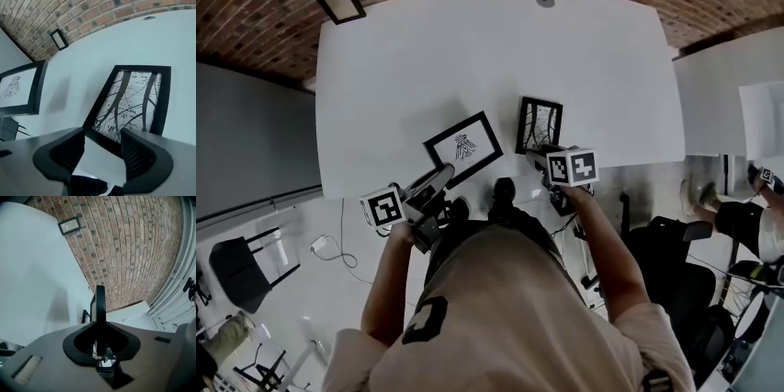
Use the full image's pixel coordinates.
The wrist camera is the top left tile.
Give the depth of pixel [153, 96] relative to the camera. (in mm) 127
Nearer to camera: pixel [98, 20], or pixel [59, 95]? pixel [59, 95]
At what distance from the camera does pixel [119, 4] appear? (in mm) 298
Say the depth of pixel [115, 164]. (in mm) 112
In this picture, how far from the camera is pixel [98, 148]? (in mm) 136
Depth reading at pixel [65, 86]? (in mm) 282
